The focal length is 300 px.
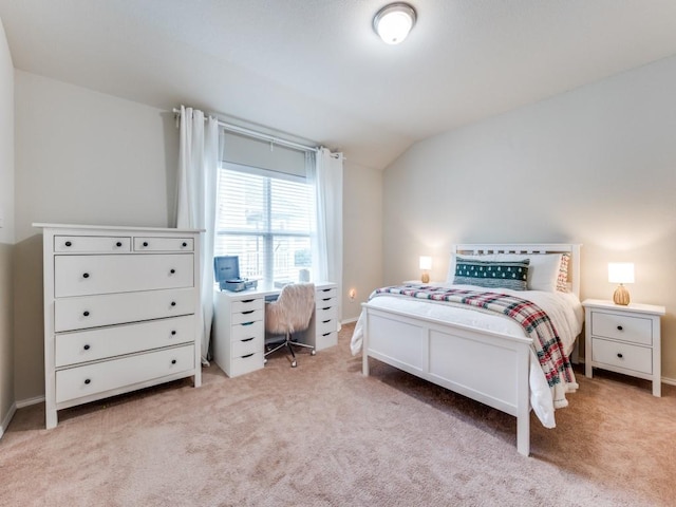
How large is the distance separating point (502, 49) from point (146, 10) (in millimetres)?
2637

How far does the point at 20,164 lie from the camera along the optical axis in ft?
7.04

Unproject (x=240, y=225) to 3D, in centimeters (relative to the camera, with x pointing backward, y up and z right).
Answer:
(-331, 31, -110)

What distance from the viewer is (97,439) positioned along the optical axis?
5.86 feet

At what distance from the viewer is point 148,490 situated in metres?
1.42

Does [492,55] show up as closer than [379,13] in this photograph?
No

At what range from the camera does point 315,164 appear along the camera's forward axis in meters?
3.86

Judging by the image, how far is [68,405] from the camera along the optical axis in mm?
1935

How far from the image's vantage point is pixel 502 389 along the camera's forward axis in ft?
5.84

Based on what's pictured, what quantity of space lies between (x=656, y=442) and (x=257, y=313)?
2.92m

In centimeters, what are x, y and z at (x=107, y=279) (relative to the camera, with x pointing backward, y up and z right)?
(-206, -18, -161)

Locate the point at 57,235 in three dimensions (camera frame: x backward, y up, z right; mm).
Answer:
(-1874, 117, -1781)

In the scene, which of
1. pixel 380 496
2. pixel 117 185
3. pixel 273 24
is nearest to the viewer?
pixel 380 496

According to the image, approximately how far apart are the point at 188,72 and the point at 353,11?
4.79 feet

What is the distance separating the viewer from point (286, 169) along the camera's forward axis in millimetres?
3658

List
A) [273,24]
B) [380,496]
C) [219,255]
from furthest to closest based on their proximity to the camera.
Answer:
1. [219,255]
2. [273,24]
3. [380,496]

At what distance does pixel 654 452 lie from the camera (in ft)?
5.44

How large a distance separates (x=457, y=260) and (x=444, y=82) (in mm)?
1874

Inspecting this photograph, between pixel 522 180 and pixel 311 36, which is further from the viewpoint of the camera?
pixel 522 180

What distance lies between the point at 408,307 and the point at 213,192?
2.17 meters

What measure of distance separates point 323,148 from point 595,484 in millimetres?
3782

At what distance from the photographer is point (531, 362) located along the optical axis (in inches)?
65.2

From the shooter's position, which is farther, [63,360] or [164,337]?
[164,337]
